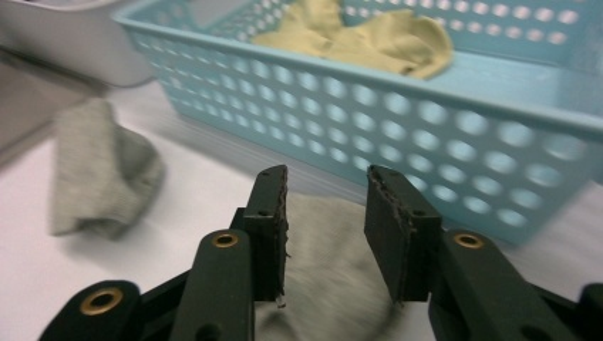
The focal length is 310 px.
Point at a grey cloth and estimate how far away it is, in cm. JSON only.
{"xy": [110, 165], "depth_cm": 17.3}
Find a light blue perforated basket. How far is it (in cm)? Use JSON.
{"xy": [488, 131], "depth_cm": 11.7}
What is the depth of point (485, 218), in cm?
15.0
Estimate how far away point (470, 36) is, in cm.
27.3
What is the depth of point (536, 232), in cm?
13.9
